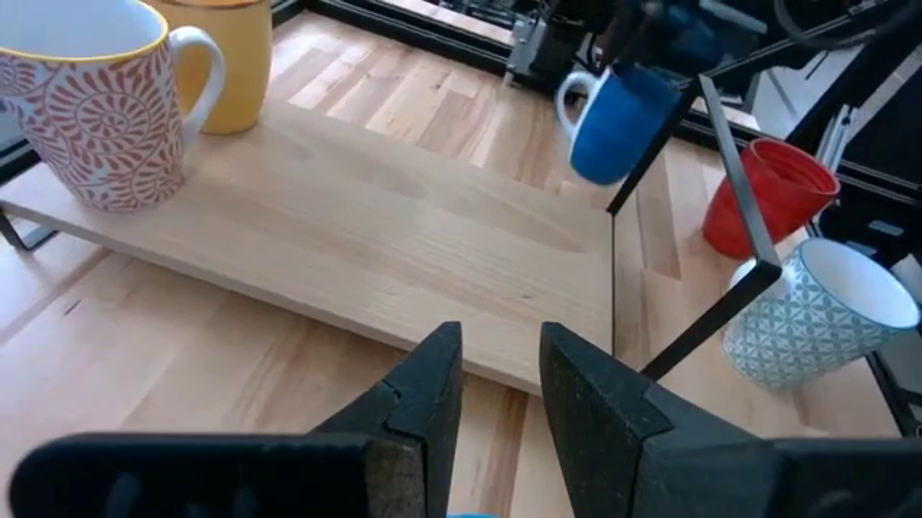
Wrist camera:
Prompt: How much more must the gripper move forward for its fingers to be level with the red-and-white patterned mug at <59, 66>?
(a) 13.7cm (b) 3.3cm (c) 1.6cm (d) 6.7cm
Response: (a) 13.7cm

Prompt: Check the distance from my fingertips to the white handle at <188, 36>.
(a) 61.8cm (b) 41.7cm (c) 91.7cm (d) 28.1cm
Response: (d) 28.1cm

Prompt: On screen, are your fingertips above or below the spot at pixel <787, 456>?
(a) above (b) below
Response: (a) above

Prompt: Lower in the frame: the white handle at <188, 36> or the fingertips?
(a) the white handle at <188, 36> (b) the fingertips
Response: (b) the fingertips

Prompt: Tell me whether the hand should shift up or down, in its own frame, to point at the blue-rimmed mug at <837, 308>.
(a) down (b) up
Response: (a) down

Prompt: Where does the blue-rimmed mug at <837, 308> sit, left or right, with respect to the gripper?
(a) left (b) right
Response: (b) right

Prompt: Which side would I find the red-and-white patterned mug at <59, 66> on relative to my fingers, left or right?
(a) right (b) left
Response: (b) left

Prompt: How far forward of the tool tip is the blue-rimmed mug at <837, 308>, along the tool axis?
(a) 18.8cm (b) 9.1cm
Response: (a) 18.8cm

